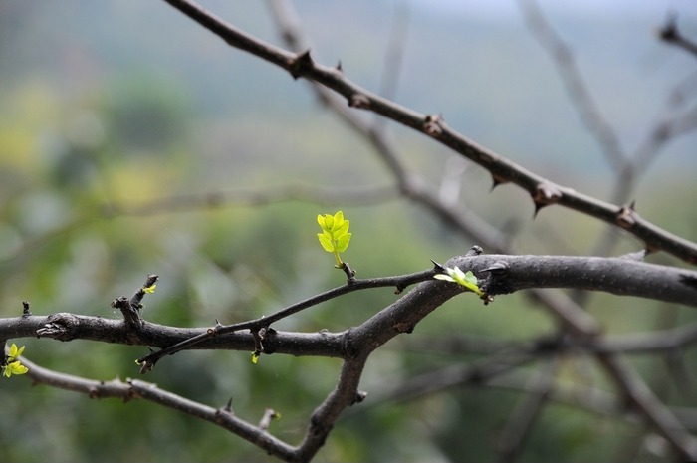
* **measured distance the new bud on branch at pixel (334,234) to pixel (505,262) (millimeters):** 76
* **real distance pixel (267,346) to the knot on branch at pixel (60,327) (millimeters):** 87
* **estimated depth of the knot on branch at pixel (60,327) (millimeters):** 486
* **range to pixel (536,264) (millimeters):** 473
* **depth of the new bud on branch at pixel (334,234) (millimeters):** 510
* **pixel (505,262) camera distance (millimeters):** 482
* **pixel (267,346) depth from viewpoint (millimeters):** 510
